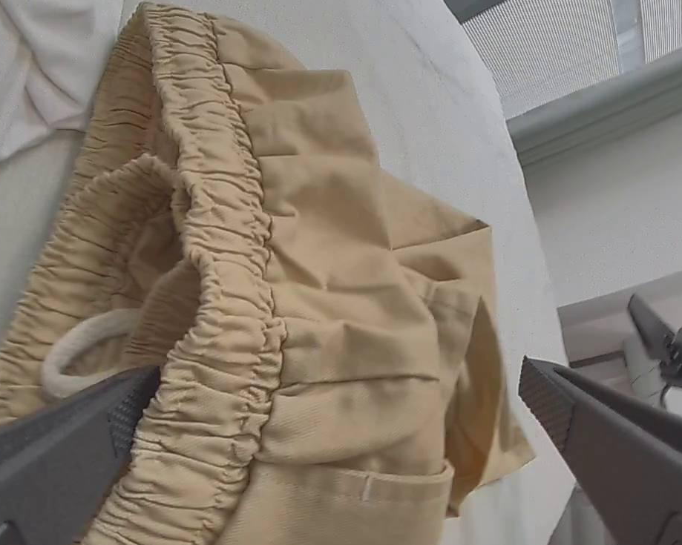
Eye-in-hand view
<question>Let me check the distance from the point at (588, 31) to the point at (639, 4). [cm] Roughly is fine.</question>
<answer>Roughly 25 centimetres</answer>
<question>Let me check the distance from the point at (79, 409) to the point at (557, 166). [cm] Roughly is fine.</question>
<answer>Roughly 224 centimetres</answer>
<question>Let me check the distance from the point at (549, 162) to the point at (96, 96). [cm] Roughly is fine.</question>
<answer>Roughly 219 centimetres</answer>
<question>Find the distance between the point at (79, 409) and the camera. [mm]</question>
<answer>Roughly 68 millimetres</answer>
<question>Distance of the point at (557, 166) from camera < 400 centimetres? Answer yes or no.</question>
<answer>Yes</answer>
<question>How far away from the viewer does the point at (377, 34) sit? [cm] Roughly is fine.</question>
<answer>Roughly 39 centimetres</answer>
